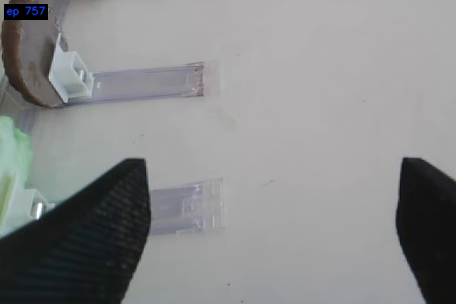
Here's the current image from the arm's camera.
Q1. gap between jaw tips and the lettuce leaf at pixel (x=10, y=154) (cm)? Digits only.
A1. 25.0

